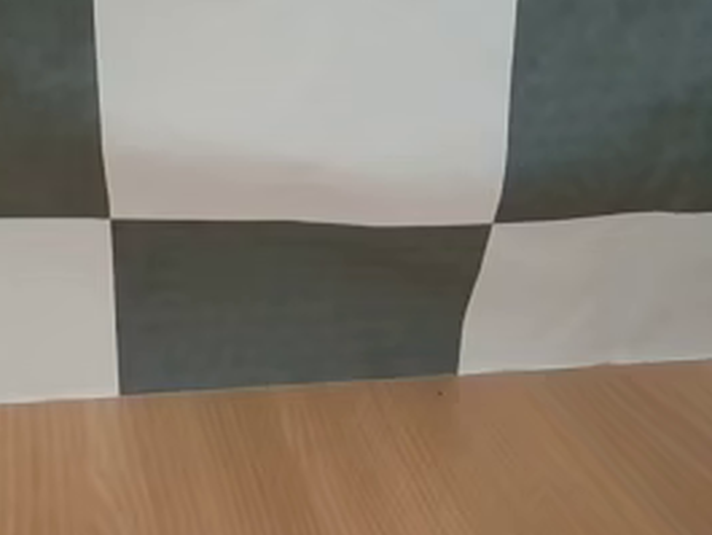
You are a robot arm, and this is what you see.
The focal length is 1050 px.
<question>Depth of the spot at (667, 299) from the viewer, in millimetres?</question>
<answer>approx. 497 millimetres</answer>
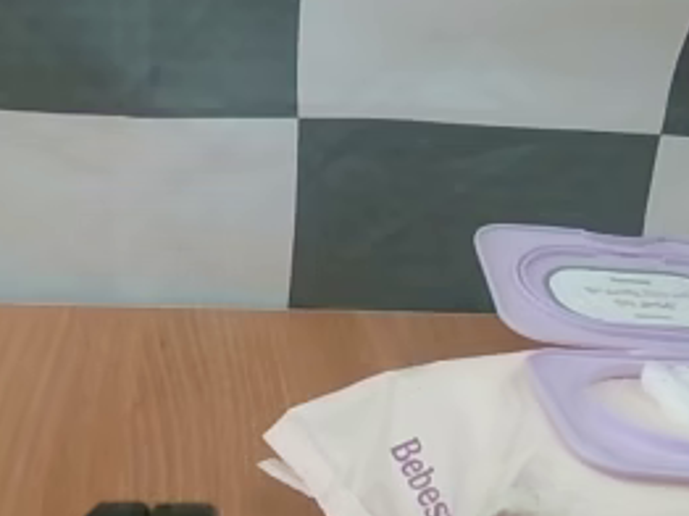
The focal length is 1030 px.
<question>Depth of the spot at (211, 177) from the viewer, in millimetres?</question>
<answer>approx. 431 millimetres</answer>
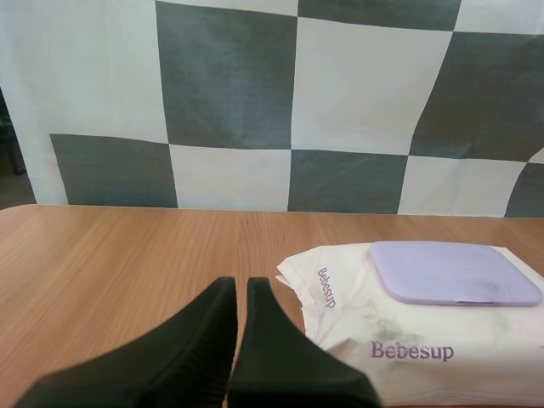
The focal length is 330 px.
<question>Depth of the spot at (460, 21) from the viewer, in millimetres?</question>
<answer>approx. 321 millimetres</answer>
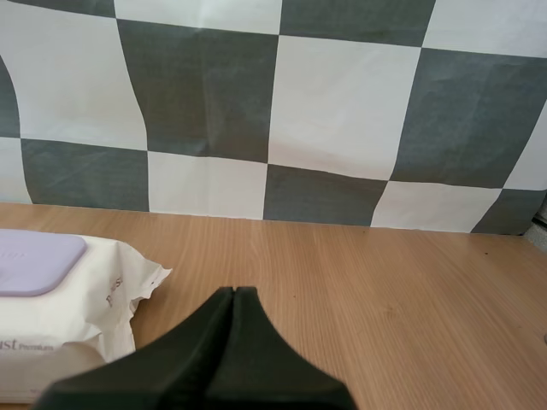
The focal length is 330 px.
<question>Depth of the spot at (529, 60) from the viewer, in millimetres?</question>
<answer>approx. 363 millimetres</answer>
